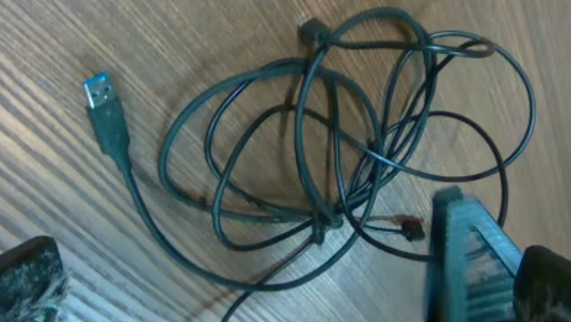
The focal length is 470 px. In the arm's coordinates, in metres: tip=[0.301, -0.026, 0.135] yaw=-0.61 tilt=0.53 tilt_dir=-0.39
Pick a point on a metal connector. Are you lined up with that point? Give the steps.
Metal connector: pixel (98, 85)
Going straight down, the gripper lands at: (129, 73)
Error right in the picture ≈ -0.015 m
Error up in the picture ≈ -0.003 m
Picture right, in the arm's axes = (cos(yaw), sin(yaw)) = (cos(-0.61), sin(-0.61)) = (0.820, -0.573)
Picture up, in the arm's axes = (-sin(yaw), cos(yaw)) = (0.573, 0.820)
Move = error right · picture right + error up · picture up = -0.015 · (0.820, -0.573) + (-0.003) · (0.573, 0.820) = (-0.014, 0.006) m
Goal = tip + move = (0.301, -0.026) + (-0.014, 0.006) = (0.287, -0.020) m
Length of the move = √((-0.014)² + 0.006²) = 0.015 m
Lined up (within 0.02 m)? 0.015 < 0.02, so yes
